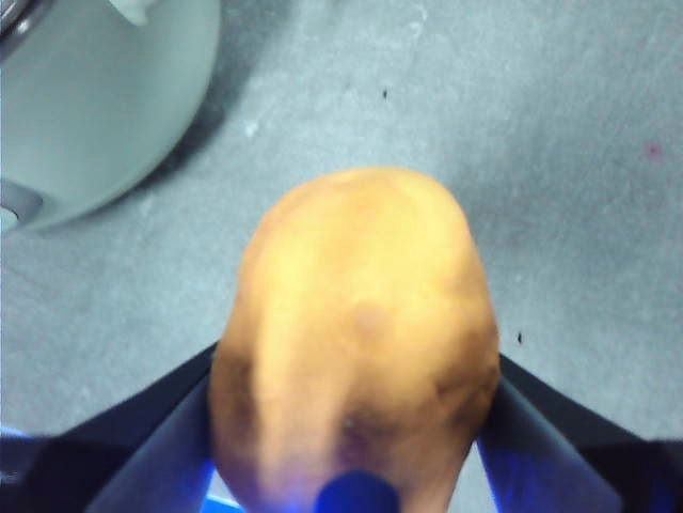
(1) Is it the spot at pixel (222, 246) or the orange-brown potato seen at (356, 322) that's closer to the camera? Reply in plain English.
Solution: Comparing the spot at pixel (222, 246) and the orange-brown potato seen at (356, 322), the smaller distance from the camera belongs to the orange-brown potato seen at (356, 322).
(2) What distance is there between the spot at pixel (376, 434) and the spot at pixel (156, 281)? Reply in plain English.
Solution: In the real scene, the spot at pixel (376, 434) and the spot at pixel (156, 281) are separated by 10.0 in, point to point.
